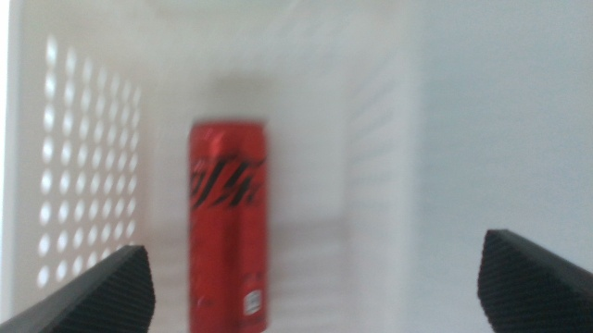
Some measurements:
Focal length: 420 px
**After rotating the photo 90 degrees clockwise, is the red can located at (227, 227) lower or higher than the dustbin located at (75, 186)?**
Lower.

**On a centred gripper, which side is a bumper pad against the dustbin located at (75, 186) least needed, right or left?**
Right.

